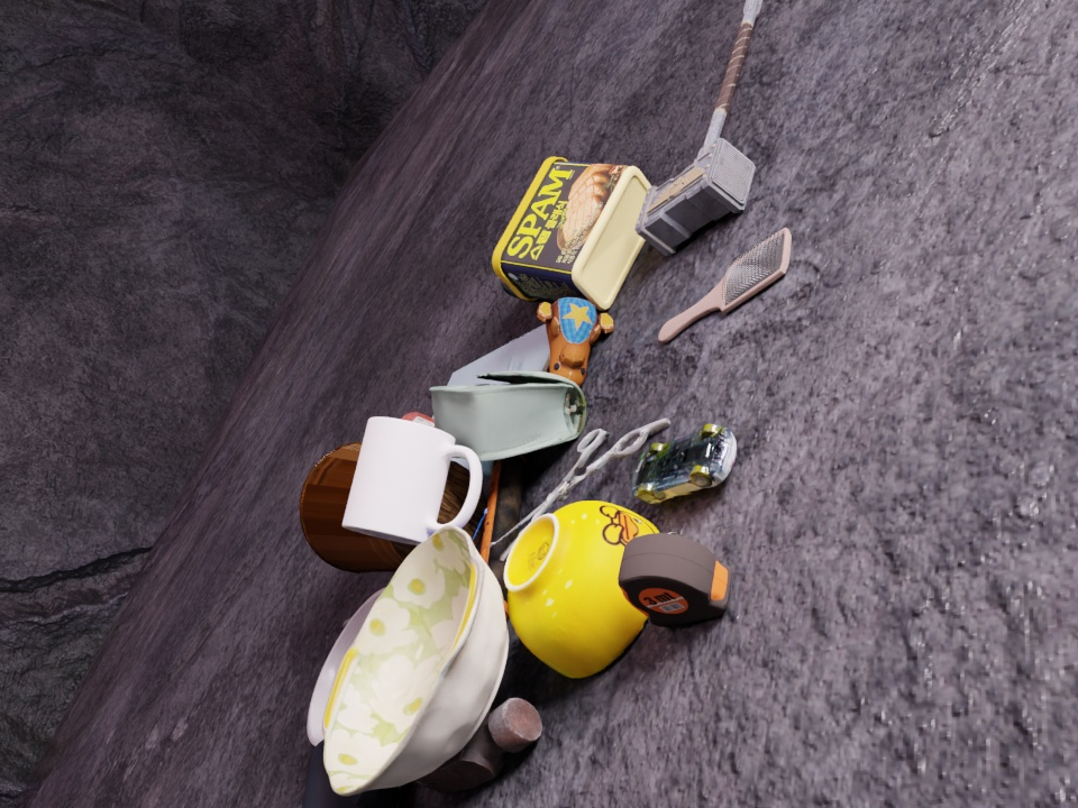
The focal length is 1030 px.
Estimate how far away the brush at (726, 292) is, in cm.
77.9
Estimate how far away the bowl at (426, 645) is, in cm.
69.8
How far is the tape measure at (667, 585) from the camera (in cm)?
59.4
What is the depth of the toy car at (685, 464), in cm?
67.0
